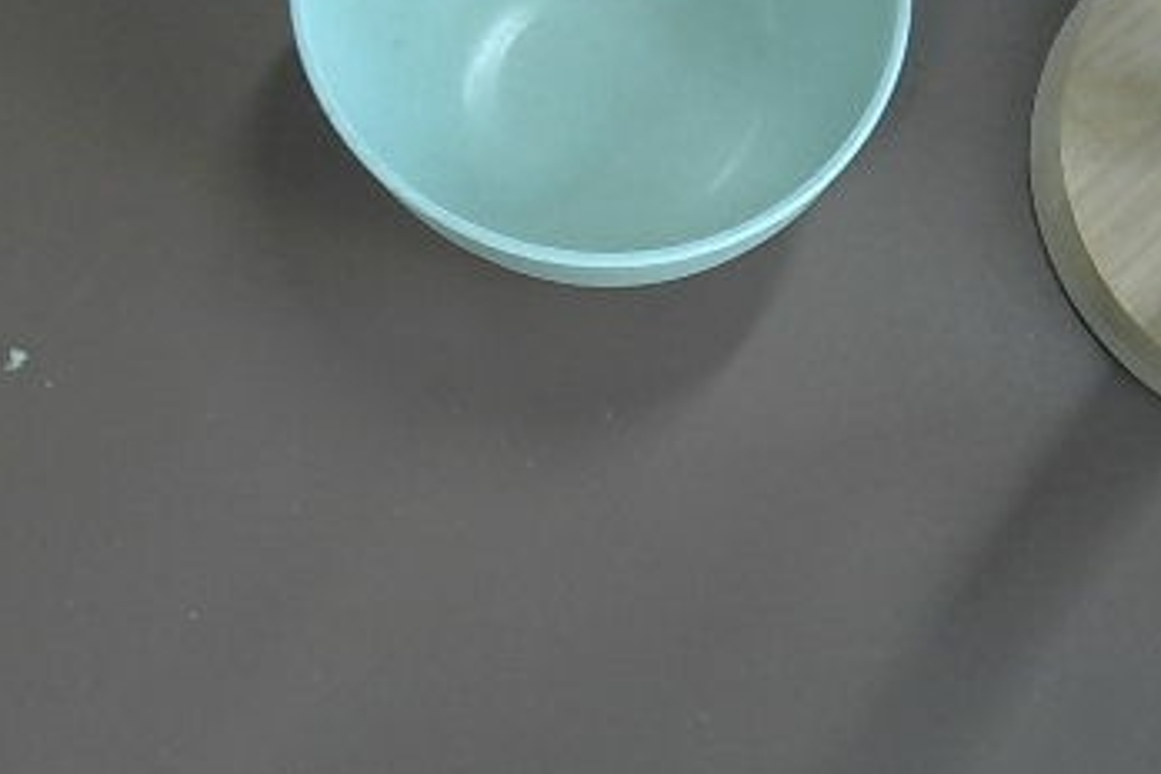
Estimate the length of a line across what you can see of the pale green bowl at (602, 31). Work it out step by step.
Physical span: about 13.0 cm
Edges: (298, 41), (905, 41)
Span in pixels = 905 - 298 = 607 px
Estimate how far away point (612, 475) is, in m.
0.370
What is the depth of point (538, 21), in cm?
38.1
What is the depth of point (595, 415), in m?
0.373
